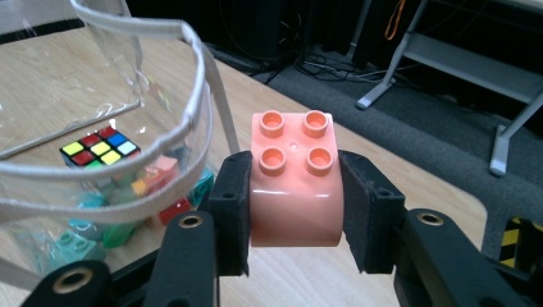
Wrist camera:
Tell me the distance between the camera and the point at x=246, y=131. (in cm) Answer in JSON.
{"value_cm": 42.9}
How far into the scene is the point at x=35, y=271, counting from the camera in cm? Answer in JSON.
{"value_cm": 25.0}
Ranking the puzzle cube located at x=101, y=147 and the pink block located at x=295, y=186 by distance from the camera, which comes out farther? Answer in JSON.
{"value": "puzzle cube"}
